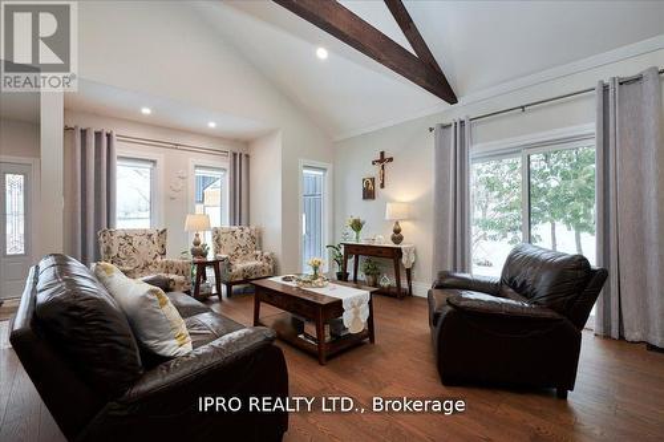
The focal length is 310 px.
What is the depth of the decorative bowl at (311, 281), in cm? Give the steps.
Endpoints: (294, 282), (328, 281)
Real size ~ 32.5 cm
Size in pixels = sqrt((328 - 294)**2 + (282 - 281)**2) = 34 px
Distance from the camera = focal length * real size / size in pixels = 310 * 32.5 / 34 = 296.3 cm
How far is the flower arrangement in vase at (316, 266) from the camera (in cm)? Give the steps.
Endpoints: (315, 257), (315, 279)
Real size ~ 21.6 cm
Size in pixels = 279 - 257 = 22 px
Distance from the camera = focal length * real size / size in pixels = 310 * 21.6 / 22 = 304.4 cm
